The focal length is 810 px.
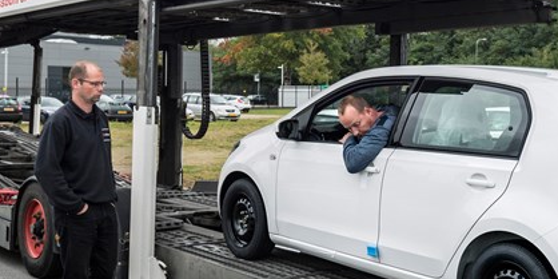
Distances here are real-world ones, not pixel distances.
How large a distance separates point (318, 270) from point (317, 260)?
0.31m

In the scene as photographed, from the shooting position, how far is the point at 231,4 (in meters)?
5.64

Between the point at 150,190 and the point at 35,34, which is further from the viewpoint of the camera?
the point at 35,34

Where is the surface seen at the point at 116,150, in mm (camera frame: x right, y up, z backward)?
(-4478, -281, -23248)

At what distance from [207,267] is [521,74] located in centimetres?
248

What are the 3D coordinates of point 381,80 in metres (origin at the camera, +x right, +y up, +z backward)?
(0.64, 0.37, -5.06)

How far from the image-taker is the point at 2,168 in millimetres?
10603

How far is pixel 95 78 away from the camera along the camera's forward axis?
5021mm

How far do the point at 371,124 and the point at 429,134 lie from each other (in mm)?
469

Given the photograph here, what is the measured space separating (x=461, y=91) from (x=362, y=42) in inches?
2076

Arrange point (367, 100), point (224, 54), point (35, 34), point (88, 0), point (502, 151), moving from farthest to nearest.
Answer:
1. point (224, 54)
2. point (35, 34)
3. point (88, 0)
4. point (367, 100)
5. point (502, 151)

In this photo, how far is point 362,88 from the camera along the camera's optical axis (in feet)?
17.0

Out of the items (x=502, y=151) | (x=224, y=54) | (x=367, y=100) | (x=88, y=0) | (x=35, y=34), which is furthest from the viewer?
(x=224, y=54)

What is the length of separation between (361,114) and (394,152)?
358 mm

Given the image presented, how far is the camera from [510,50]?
56.0m

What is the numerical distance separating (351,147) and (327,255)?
739mm

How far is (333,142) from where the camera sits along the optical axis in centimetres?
514

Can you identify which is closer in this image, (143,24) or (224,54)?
(143,24)

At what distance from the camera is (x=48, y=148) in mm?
4912

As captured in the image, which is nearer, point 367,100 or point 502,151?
point 502,151

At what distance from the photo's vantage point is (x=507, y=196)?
395 cm

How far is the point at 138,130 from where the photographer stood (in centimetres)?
599

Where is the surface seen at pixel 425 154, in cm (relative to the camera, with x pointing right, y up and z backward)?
(81, -8, -446)
